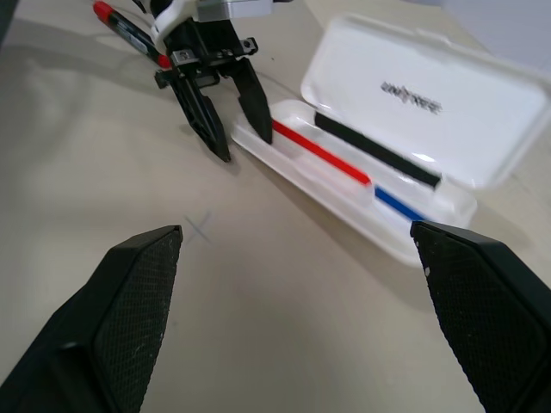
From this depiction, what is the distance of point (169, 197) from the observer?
0.233 m

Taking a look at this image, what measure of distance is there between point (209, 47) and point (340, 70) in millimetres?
128

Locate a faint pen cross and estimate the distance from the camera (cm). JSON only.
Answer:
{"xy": [200, 227], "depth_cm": 22.3}

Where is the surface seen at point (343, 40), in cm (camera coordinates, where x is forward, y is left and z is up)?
(31.3, -6.7, 15.4)

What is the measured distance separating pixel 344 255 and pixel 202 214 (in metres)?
0.102

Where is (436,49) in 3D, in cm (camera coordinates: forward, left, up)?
(26.5, -13.0, 12.3)

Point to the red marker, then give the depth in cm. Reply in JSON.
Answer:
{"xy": [130, 29], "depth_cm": 33.5}

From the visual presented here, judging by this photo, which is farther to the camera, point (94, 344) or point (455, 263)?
point (455, 263)

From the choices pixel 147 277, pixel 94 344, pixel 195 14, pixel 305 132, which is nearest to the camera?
pixel 94 344

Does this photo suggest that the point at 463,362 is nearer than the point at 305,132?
Yes

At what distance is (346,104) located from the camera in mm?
317

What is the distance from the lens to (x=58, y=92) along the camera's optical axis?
0.898 ft

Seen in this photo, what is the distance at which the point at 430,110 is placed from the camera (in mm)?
276

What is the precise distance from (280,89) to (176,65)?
0.491 ft

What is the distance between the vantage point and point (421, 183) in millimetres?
286

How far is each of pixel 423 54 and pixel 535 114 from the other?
94 millimetres

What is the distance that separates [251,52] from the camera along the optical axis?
28.4 cm

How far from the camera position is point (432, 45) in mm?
267

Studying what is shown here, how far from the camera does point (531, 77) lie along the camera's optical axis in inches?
9.00
